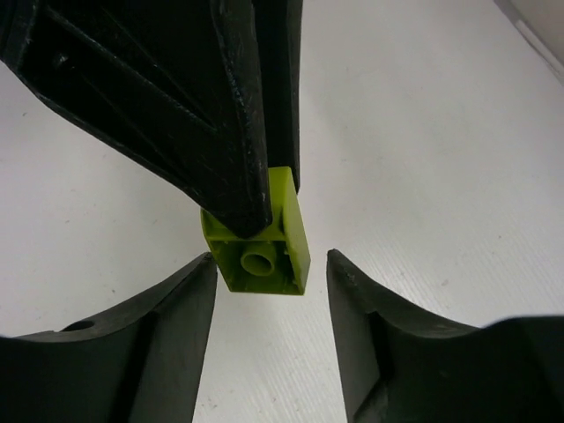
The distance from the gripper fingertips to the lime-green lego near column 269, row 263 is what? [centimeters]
1.4 centimeters
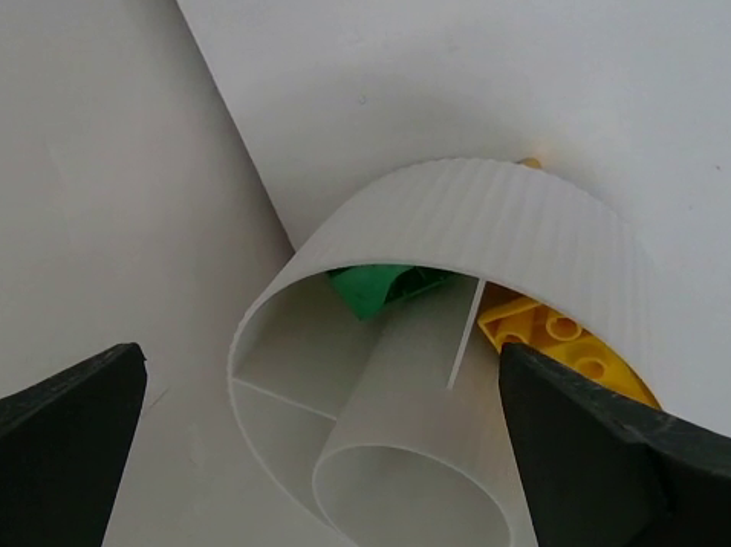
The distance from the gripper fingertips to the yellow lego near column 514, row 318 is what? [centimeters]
5.7 centimeters
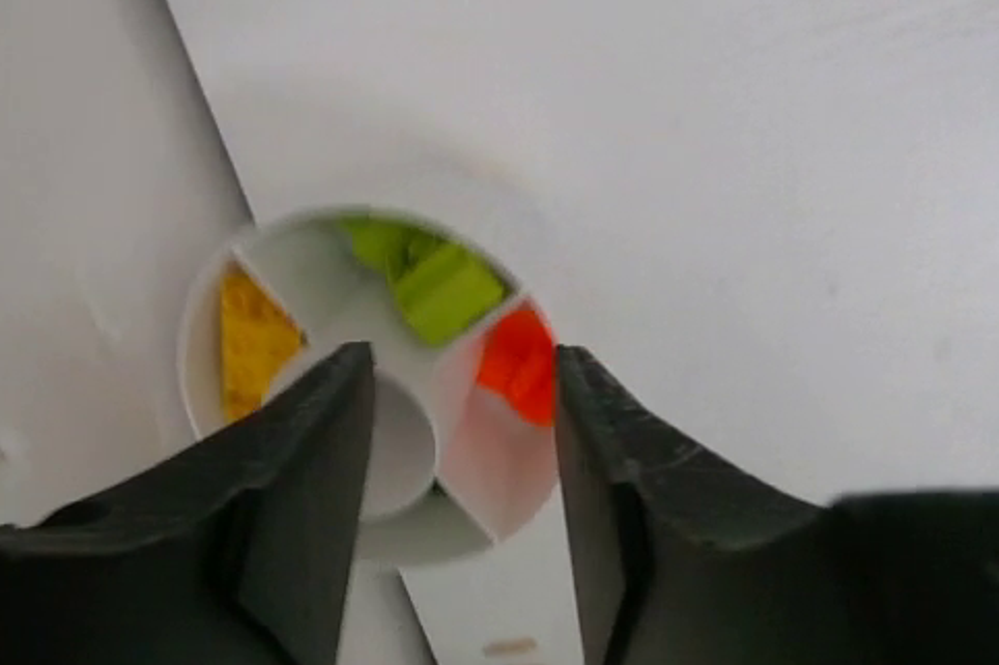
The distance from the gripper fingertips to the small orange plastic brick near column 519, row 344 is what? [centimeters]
18.1 centimeters
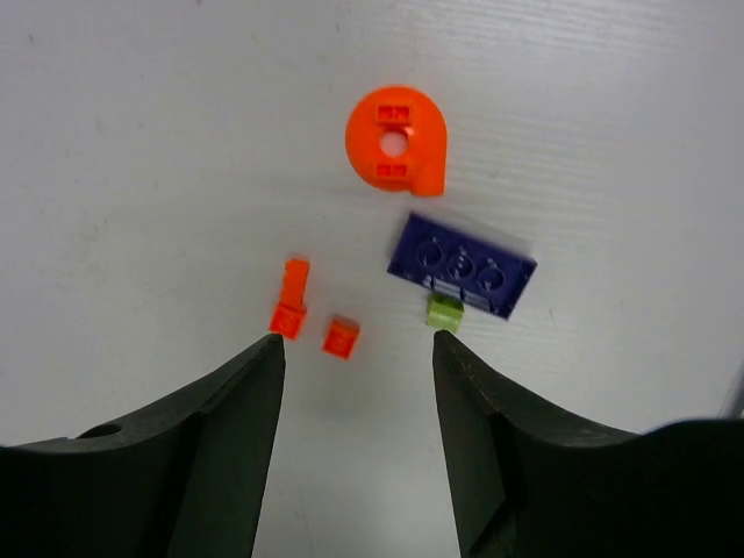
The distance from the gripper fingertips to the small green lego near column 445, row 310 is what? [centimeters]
8.4 centimeters
